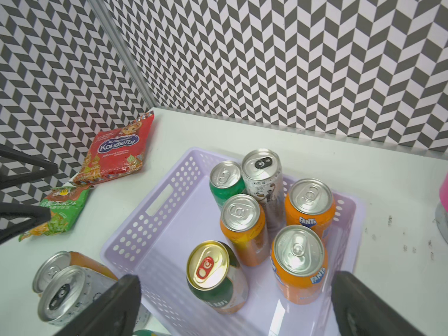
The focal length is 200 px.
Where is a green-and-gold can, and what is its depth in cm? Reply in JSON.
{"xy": [217, 280], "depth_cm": 22.8}
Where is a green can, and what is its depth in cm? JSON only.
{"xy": [227, 181], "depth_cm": 31.1}
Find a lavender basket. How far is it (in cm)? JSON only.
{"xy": [173, 220], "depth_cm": 42.5}
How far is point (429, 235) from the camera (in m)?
0.305
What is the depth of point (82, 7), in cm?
56.4
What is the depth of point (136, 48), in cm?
65.5
